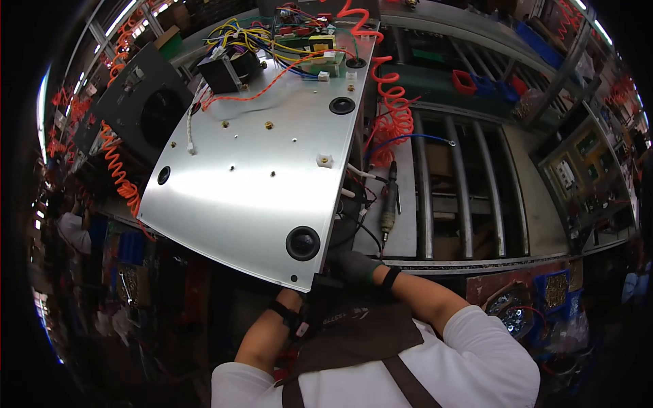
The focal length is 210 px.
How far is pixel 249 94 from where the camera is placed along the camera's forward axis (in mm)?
265

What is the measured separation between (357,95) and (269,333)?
408 mm

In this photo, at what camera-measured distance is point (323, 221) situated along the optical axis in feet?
0.59

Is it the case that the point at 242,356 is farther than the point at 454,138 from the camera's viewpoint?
No

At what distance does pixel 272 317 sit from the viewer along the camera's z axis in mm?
347

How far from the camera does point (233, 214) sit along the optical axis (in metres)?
0.19

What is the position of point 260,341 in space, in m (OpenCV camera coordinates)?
(-0.139, 0.248, 0.297)

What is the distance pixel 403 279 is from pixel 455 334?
0.17 metres

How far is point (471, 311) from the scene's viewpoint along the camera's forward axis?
24.2cm

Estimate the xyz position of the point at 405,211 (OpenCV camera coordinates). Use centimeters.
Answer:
(20.4, 2.2, 61.1)

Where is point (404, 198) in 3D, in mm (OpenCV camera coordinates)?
(203, -17, 628)

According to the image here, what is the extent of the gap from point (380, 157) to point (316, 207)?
1.589 feet

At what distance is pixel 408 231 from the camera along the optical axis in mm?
592

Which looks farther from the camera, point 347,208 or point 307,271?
point 347,208

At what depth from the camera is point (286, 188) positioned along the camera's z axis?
0.19 m

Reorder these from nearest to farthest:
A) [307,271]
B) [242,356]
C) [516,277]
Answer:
[307,271] → [242,356] → [516,277]

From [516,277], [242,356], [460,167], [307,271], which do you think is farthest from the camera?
[460,167]

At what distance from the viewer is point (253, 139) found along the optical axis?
0.723ft

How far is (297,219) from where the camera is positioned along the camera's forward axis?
182mm

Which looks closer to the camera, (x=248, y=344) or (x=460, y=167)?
(x=248, y=344)

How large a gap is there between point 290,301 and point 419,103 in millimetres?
861

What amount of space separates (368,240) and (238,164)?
1.474ft

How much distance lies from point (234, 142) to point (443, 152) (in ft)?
3.78
